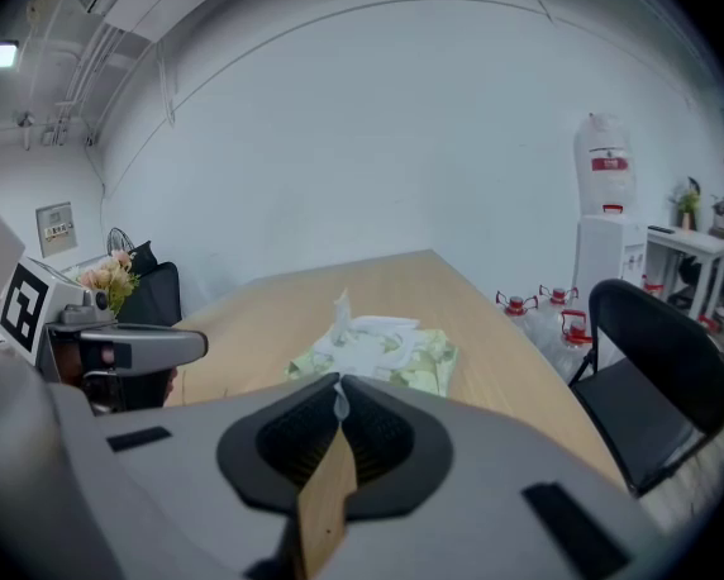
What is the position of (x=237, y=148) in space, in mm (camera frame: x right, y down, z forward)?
(-657, -757, 752)

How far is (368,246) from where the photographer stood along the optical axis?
2.852 feet

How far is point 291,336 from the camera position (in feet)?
1.211

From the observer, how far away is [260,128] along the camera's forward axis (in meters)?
0.704

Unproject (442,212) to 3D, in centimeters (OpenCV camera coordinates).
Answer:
(35.3, -33.5, 76.8)

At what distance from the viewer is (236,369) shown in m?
0.286

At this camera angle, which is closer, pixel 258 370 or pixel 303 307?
pixel 258 370

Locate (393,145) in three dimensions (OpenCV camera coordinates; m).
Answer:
(0.141, -0.612, 0.689)

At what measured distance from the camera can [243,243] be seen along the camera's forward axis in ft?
3.146

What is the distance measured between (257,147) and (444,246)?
1.043 meters

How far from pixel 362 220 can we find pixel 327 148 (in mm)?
371

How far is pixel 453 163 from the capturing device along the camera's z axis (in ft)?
2.242

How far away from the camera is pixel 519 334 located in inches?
9.78

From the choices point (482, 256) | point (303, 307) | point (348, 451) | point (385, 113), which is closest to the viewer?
point (348, 451)

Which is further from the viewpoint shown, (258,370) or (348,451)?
(258,370)

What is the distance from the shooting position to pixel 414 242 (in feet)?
2.734

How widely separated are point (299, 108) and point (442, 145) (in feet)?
2.218

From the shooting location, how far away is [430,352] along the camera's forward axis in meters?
0.187

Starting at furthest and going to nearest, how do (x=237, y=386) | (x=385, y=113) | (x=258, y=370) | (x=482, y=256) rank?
(x=482, y=256) > (x=385, y=113) > (x=258, y=370) > (x=237, y=386)

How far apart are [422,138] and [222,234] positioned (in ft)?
3.873

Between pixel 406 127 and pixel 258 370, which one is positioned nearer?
pixel 258 370

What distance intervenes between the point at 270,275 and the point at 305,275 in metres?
0.324

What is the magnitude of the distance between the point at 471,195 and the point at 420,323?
707 mm
